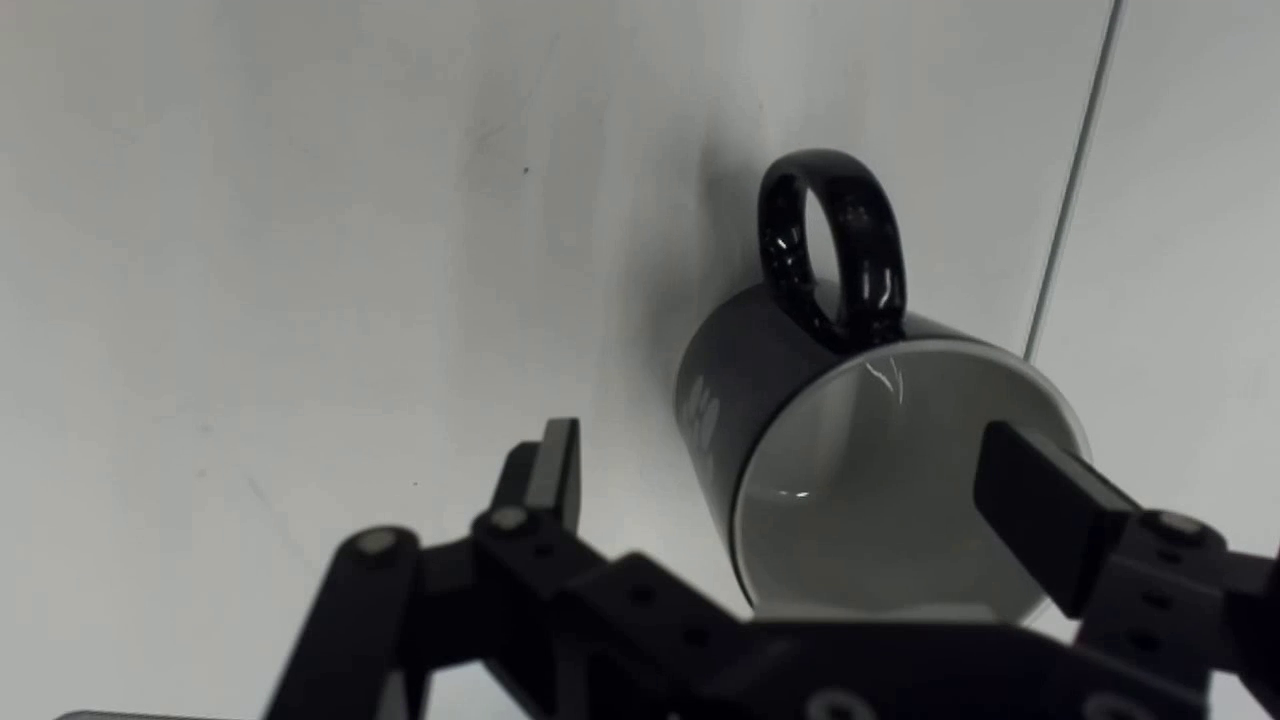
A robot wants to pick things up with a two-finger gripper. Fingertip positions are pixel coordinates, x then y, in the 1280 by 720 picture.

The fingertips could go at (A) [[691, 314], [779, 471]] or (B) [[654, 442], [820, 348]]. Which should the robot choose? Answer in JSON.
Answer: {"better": "A", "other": "finger_hits_object"}

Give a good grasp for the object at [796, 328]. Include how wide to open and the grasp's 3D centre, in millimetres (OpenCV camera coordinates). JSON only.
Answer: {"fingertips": [[656, 427], [892, 159]], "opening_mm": 90, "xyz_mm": [33, -16, 188]}

